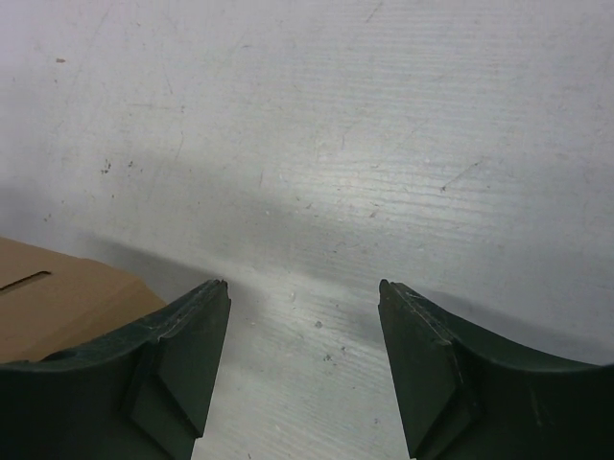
More than 30 inches between the camera and the spot at (74, 244)?
no

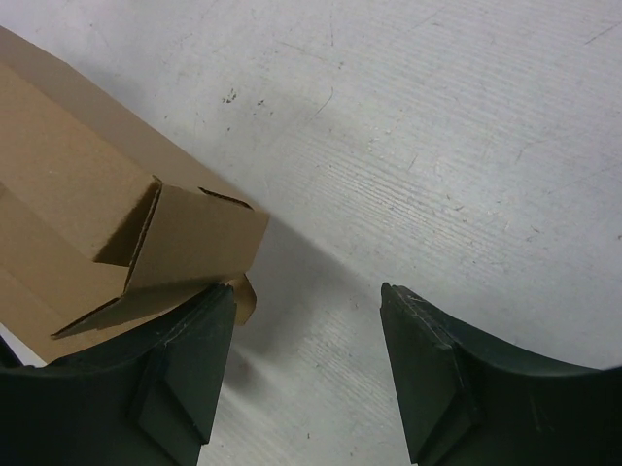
More than 9 inches between the camera and the spot at (143, 104)?
yes

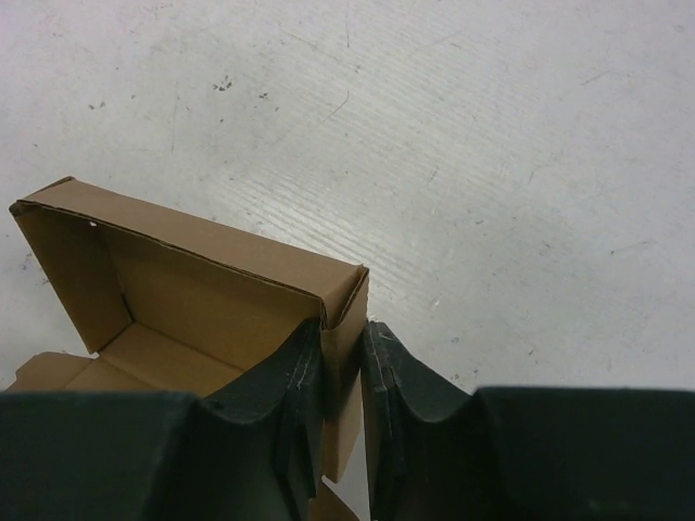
More than 7 inches between the camera and the spot at (137, 156)?
yes

